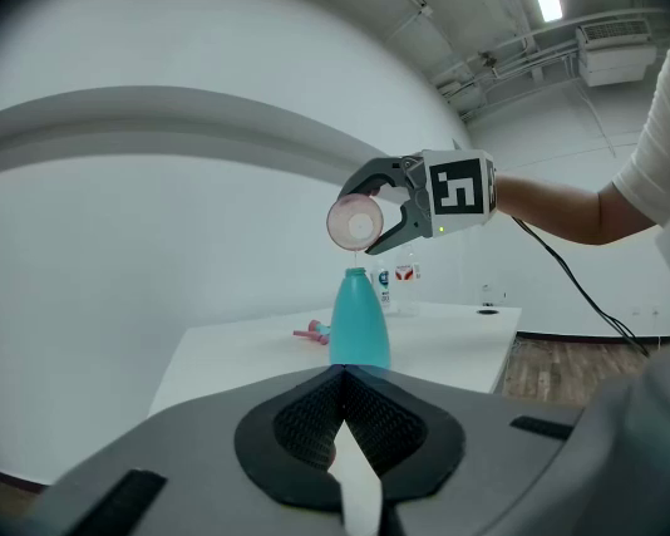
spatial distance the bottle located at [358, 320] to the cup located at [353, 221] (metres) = 0.134
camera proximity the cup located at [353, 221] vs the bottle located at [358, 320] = bottle
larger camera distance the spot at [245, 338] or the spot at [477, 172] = spot at [245, 338]
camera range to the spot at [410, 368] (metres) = 0.230
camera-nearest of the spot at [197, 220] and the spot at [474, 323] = spot at [474, 323]
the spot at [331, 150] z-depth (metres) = 0.803
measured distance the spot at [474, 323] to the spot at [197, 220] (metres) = 0.842
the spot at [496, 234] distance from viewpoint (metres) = 1.784
